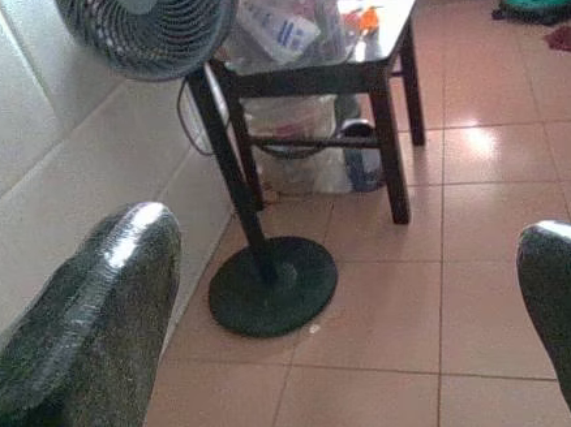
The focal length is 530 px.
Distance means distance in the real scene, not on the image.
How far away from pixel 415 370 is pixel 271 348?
11.10 inches

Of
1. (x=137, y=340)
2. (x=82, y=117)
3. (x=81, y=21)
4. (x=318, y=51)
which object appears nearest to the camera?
(x=137, y=340)

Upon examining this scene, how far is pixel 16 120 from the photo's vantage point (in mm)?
779

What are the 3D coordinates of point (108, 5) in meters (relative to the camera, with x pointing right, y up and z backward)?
(-0.239, 0.284, -0.729)

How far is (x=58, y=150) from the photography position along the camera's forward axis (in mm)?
851

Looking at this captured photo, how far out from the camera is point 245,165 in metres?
1.295

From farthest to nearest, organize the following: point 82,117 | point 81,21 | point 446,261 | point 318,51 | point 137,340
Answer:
point 446,261 > point 318,51 > point 82,117 > point 81,21 > point 137,340

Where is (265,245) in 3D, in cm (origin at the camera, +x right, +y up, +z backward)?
(-4.0, -6.5, -110.6)

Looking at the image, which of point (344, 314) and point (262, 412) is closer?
point (262, 412)

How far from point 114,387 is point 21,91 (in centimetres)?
82.7

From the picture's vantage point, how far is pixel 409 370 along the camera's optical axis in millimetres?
947

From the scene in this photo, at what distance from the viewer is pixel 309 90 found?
3.489ft

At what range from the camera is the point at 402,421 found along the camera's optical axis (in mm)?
887

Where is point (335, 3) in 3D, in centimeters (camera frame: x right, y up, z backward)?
(9.2, 38.2, -94.7)

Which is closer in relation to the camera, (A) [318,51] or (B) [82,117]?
(B) [82,117]

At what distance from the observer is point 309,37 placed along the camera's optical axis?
39.09 inches

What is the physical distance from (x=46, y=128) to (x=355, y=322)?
65.2 cm

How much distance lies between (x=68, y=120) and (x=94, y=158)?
81 mm

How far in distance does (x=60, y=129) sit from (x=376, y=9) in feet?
2.421

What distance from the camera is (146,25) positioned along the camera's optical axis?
73.3 cm

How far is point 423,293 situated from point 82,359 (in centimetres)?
106.1

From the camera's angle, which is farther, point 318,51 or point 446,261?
point 446,261

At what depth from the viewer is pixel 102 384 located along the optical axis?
6.8 cm
